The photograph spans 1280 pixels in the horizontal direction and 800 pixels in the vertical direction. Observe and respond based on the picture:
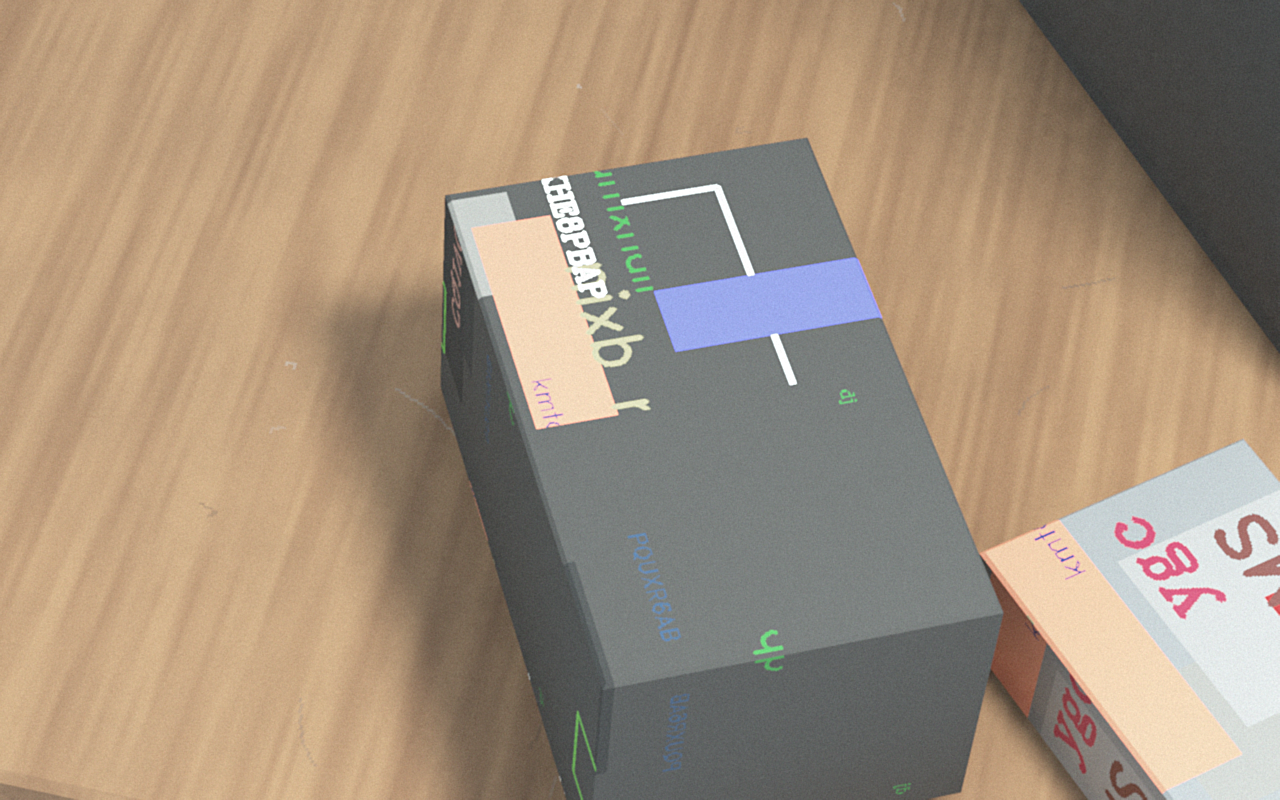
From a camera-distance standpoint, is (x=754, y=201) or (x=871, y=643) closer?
(x=871, y=643)

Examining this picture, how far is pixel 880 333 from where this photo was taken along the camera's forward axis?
71.1 cm

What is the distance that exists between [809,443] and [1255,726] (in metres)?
0.105

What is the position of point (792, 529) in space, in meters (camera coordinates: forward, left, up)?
(0.678, -0.029, -0.025)

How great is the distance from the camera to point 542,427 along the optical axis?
691mm

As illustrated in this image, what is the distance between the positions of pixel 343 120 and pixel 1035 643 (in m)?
0.222

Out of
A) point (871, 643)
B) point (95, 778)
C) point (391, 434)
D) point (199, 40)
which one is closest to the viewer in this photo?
point (871, 643)

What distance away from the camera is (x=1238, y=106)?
2.524ft

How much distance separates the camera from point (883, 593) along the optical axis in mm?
670

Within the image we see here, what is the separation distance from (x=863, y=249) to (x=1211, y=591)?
0.136m

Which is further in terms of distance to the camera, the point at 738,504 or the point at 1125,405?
the point at 1125,405

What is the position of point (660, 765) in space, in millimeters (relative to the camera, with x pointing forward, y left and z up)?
(678, -4, -71)

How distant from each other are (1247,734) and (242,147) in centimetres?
27.7

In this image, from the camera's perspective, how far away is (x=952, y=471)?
0.772 meters

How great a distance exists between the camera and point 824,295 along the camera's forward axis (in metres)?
0.717

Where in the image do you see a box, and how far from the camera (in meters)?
(710,487), 0.683 meters

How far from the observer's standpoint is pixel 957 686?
2.248ft

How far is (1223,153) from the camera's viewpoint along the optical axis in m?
0.786
